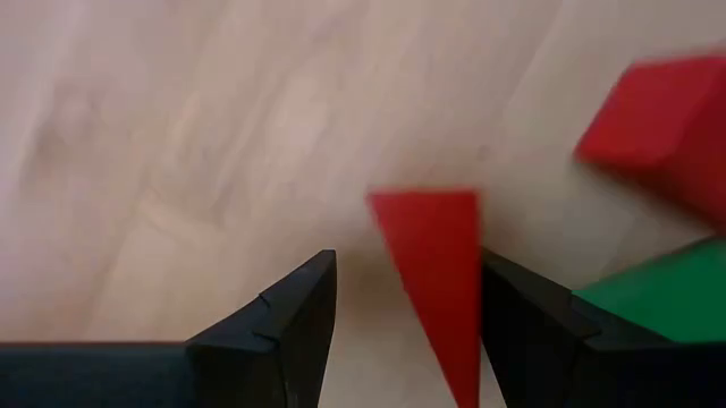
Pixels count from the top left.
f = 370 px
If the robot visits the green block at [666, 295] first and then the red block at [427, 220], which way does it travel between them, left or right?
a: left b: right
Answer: a
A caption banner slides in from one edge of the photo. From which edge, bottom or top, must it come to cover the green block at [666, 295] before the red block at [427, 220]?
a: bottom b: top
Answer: a
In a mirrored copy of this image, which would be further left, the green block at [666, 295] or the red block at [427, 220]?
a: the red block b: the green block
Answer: b
